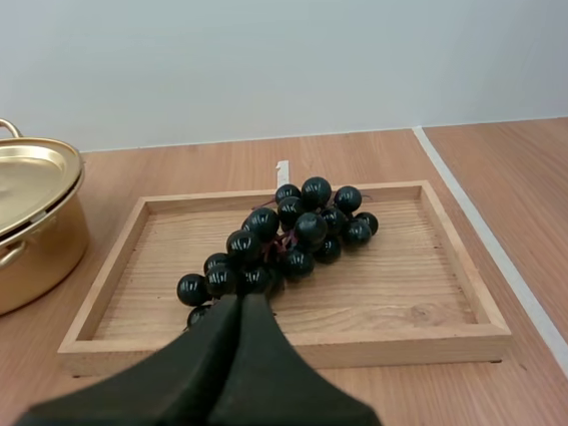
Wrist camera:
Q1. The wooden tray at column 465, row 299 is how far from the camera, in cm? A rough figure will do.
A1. about 25 centimeters

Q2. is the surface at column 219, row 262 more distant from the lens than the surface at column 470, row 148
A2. nope

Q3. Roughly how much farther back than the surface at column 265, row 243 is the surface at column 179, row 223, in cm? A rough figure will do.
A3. about 9 centimeters

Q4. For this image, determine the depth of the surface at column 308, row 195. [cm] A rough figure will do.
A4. about 27 centimeters

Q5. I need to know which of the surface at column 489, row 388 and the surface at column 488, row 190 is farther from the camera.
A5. the surface at column 488, row 190

